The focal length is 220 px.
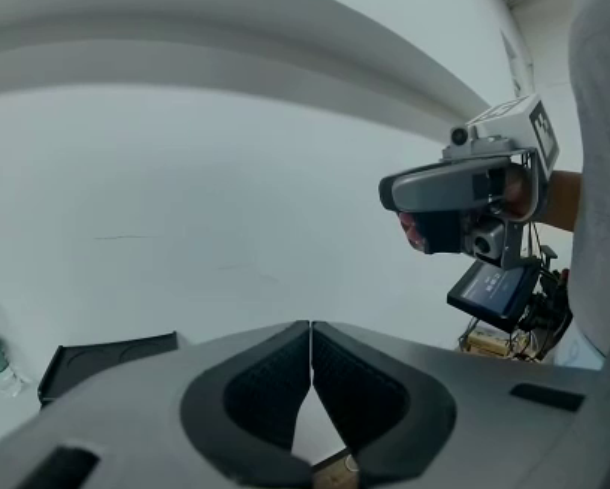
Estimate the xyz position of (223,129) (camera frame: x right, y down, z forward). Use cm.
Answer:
(-15.1, -20.7, 36.4)

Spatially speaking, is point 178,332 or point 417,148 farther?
point 417,148

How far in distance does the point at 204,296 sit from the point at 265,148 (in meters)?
0.311

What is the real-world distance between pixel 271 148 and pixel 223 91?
0.471 feet

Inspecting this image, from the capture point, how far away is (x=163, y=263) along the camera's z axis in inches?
14.25

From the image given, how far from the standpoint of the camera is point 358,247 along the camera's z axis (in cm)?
57.4

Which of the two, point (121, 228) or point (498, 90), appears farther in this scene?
point (498, 90)

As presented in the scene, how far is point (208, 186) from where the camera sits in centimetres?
37.6

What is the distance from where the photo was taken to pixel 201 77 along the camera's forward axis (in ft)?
1.044

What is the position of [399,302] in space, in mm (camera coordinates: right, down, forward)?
(307, 196, 705)

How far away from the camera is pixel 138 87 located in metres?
0.271

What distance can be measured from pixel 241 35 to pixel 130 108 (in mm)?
261

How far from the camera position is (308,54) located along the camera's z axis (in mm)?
407

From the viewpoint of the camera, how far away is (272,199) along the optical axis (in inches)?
17.42

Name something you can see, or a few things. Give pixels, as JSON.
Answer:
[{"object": "box", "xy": [106, 358]}]

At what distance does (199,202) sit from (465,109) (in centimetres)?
99.1

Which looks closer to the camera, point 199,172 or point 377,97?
point 199,172

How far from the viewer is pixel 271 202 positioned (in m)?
0.442
